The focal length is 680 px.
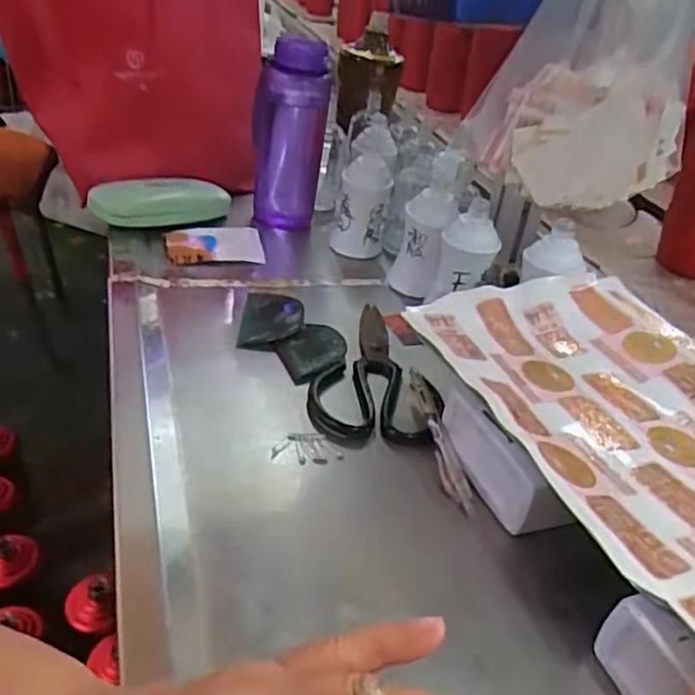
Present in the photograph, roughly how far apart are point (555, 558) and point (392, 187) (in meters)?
0.431

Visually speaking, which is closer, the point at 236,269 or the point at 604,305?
the point at 604,305

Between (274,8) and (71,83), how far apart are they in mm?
1153

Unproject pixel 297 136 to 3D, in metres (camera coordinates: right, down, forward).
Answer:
(-0.057, -0.239, 0.769)

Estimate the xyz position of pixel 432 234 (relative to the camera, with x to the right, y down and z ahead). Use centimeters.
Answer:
(7.9, -10.5, 63.2)

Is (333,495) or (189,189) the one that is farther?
(189,189)

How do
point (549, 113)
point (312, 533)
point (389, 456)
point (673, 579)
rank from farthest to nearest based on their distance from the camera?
1. point (549, 113)
2. point (389, 456)
3. point (312, 533)
4. point (673, 579)

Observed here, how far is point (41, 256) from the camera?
168.5 centimetres

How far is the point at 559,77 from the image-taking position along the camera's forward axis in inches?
21.24

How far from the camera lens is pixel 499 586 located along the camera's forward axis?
413mm

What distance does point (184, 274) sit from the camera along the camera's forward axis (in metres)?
0.657

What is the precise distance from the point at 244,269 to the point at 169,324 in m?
0.126

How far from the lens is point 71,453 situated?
1531 mm

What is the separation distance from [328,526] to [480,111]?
0.336 meters

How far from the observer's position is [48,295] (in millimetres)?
1727

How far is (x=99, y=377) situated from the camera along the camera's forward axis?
1610 mm

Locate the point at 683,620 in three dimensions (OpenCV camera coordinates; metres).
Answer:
(0.164, 0.133, 0.331)

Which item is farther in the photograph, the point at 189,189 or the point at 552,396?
the point at 189,189

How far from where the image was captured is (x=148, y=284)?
0.617 meters

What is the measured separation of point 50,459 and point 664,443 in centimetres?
139.1

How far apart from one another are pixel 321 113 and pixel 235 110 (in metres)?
0.119

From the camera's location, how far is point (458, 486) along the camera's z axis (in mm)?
457

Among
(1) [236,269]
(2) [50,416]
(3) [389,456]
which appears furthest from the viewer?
(2) [50,416]
